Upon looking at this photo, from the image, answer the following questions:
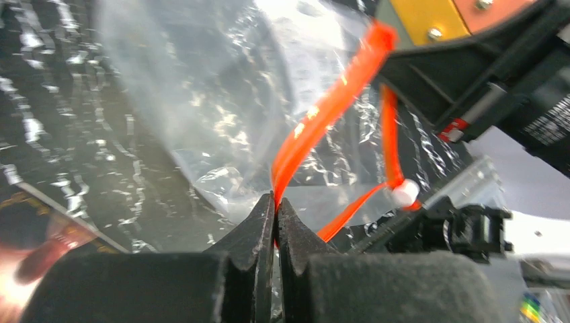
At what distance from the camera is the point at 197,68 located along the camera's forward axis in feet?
1.396

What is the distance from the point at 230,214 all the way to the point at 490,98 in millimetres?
321

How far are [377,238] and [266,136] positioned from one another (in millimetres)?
264

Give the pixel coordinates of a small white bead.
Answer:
(406, 193)

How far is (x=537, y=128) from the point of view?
18.0cm

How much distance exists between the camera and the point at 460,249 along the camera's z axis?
0.449 metres

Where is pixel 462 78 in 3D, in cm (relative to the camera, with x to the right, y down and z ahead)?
(12.6, -5.9, 19.7)

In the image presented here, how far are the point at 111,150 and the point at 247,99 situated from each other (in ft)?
0.659

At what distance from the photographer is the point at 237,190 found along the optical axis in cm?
41.7

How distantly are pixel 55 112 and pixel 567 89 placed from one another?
466 mm

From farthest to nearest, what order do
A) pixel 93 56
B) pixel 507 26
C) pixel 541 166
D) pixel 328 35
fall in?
pixel 541 166 → pixel 328 35 → pixel 93 56 → pixel 507 26

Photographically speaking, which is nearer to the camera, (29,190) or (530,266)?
(29,190)

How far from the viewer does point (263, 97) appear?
0.463 m

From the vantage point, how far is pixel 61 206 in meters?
0.325

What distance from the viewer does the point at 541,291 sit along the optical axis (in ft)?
2.182

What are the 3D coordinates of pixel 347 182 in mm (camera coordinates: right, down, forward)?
(116, 32, 502)

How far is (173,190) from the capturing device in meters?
0.380

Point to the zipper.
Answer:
(329, 108)

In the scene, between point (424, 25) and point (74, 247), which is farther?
point (424, 25)
